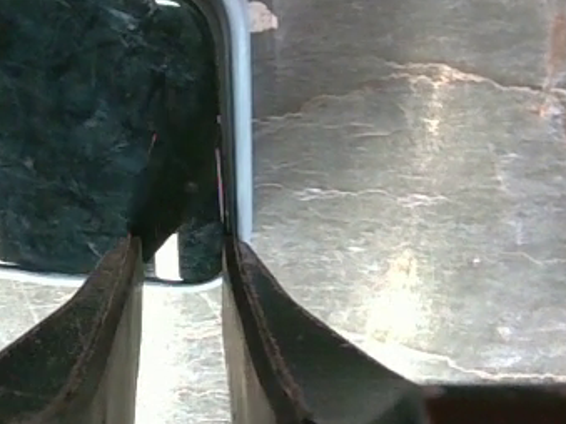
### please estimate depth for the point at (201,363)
Approx. 7.5in.

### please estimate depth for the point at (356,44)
Approx. 5.3in.

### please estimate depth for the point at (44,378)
Approx. 3.1in.

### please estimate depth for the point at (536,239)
Approx. 6.2in.

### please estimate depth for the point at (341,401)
Approx. 2.9in.

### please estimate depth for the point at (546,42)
Approx. 5.2in.

